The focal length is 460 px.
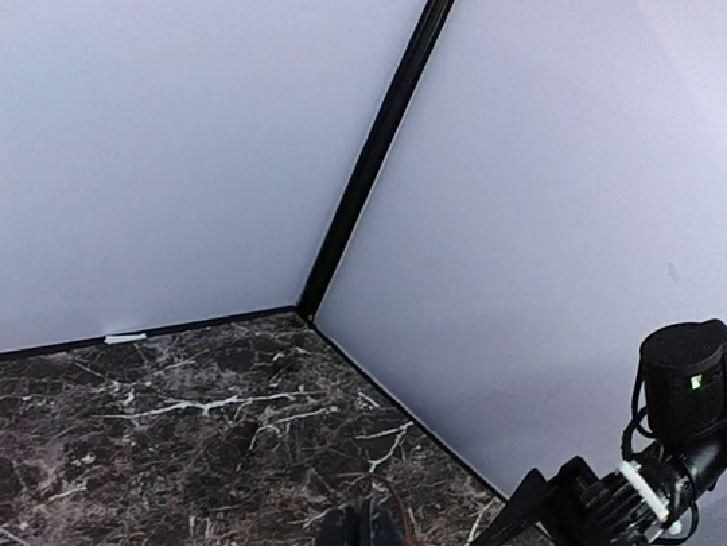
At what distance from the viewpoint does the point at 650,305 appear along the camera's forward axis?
1.743ft

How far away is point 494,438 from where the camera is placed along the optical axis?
2.251 ft

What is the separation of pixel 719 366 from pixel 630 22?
0.515 meters

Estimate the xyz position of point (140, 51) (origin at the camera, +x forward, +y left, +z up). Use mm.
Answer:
(420, 238, 239)

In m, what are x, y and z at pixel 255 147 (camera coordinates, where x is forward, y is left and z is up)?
(0.613, 0.149, 0.174)

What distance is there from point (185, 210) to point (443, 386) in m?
0.485

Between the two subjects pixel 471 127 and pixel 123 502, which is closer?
pixel 123 502

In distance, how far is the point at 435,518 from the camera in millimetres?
528

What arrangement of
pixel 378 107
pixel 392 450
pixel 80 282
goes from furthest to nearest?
1. pixel 378 107
2. pixel 392 450
3. pixel 80 282

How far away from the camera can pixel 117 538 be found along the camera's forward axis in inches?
13.40

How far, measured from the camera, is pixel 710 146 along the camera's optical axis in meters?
0.462

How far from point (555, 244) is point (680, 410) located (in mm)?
412

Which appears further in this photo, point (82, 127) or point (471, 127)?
point (471, 127)

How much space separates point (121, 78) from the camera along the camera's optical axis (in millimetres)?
422

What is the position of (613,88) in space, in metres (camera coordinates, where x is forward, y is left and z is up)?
(0.537, -0.343, 0.252)

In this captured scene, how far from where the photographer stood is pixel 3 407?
1.270 feet

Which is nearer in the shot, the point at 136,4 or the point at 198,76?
the point at 136,4

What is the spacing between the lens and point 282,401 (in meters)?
0.614

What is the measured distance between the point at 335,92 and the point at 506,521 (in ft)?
1.986

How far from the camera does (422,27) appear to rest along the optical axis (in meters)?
0.688

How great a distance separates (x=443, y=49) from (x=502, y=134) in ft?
0.601

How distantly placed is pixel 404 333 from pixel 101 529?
562 millimetres

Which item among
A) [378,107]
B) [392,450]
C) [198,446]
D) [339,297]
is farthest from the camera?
[339,297]
